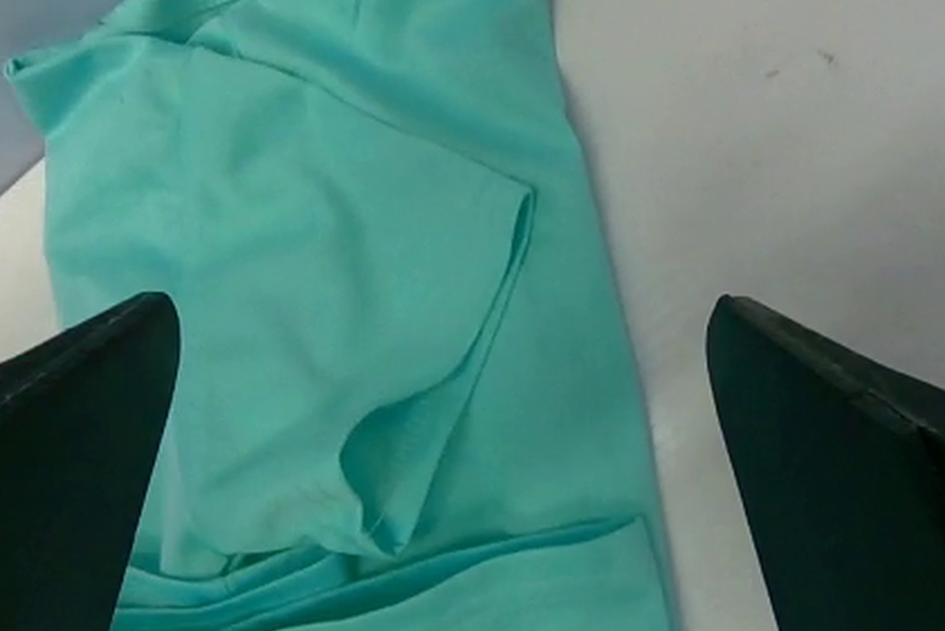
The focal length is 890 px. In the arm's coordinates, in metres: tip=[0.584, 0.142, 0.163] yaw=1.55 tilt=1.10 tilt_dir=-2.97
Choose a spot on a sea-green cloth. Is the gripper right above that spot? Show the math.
Sea-green cloth: pixel (315, 142)
Spot straight below the gripper: (591, 335)
Offset right in the picture: about -0.095 m
Offset up in the picture: about 0.068 m
Picture right, in the arm's axes = (cos(yaw), sin(yaw)) = (cos(1.55), sin(1.55)) = (0.021, 1.000)
Picture up, in the arm's axes = (-sin(yaw), cos(yaw)) = (-1.000, 0.021)
Move = offset right * picture right + offset up * picture up = -0.095 * (0.021, 1.000) + 0.068 * (-1.000, 0.021) = (-0.070, -0.094) m
Goal = tip + move = (0.584, 0.142) + (-0.070, -0.094) = (0.514, 0.048) m
Distance to move = sqrt((-0.070)^2 + (-0.094)^2) = 0.117 m
Lined up (within 0.02 m)? 0.117 >= 0.02, so no
